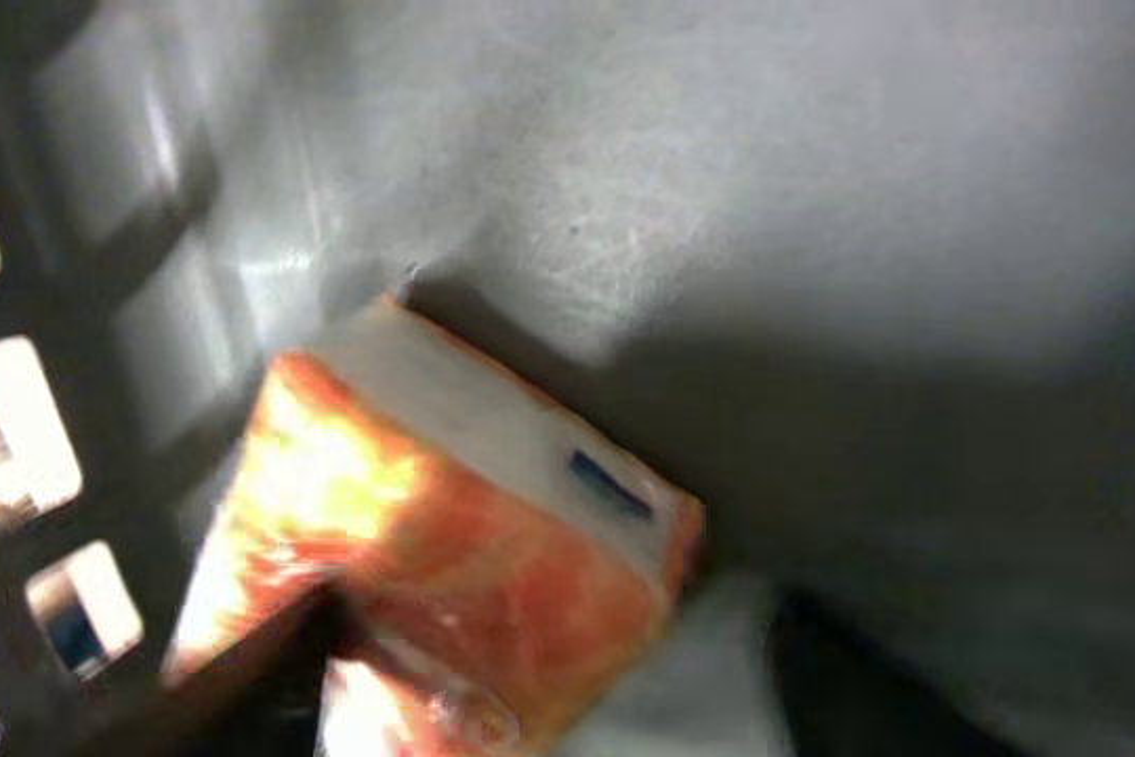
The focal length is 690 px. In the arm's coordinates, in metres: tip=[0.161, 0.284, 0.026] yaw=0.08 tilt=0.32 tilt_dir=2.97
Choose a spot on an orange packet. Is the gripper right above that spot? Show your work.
Orange packet: at (444, 549)
Where the gripper would land: (545, 620)
Gap right in the picture ≈ -0.009 m
Gap up in the picture ≈ 0.019 m
Picture right, in the arm's axes = (cos(yaw), sin(yaw)) = (cos(0.08), sin(0.08)) = (0.997, 0.080)
Picture up, in the arm's axes = (-sin(yaw), cos(yaw)) = (-0.080, 0.997)
Move = gap right * picture right + gap up * picture up = -0.009 * (0.997, 0.080) + 0.019 * (-0.080, 0.997) = (-0.010, 0.018) m
Goal = tip + move = (0.161, 0.284) + (-0.010, 0.018) = (0.151, 0.302) m
Distance to move = sqrt((-0.010)^2 + 0.018^2) = 0.021 m
Lined up (within 0.02 m)? 0.021 >= 0.02, so no
